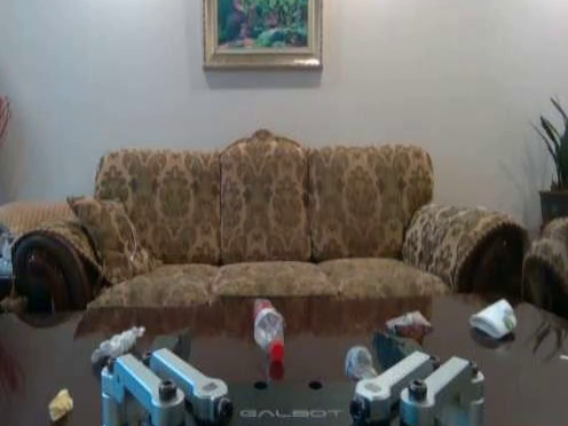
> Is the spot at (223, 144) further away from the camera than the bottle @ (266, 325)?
Yes.
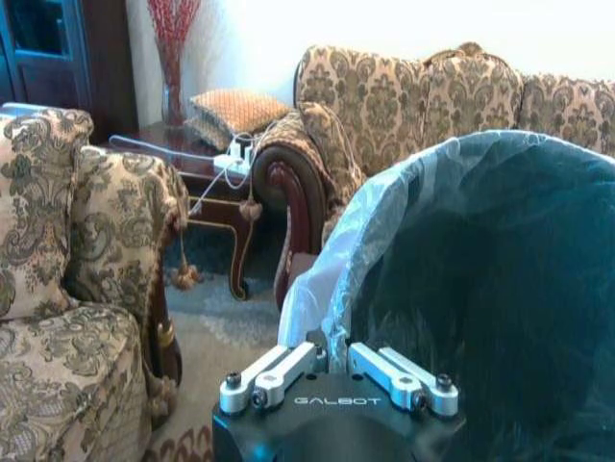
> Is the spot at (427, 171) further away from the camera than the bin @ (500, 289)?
No.
